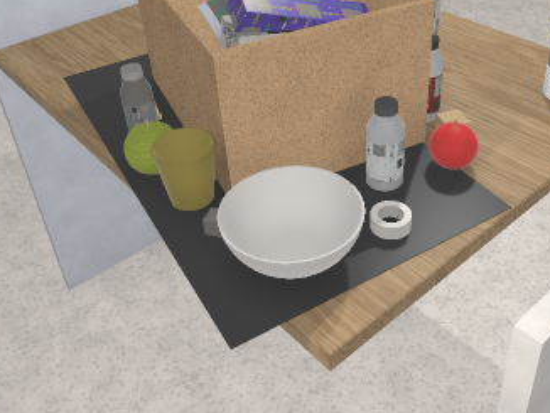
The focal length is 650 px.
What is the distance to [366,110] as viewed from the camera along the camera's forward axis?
0.857m

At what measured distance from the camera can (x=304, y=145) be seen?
0.847 metres

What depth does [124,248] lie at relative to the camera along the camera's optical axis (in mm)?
1754

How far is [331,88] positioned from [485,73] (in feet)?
1.318

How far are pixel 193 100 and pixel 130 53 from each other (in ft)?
1.340

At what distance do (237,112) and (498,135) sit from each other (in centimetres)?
41.0

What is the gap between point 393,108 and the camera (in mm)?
790

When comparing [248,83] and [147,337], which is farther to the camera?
[147,337]

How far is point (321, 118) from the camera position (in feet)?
2.731

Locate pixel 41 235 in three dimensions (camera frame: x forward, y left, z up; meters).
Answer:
(1.876, 0.656, -0.077)

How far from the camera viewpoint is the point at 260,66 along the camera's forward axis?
2.456 feet

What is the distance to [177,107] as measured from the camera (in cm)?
101.0

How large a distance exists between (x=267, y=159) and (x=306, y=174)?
5.8 centimetres

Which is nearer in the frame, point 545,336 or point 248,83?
point 545,336

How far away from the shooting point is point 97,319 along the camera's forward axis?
1.625m

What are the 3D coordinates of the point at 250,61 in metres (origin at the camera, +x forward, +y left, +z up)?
(0.739, 0.029, 0.168)
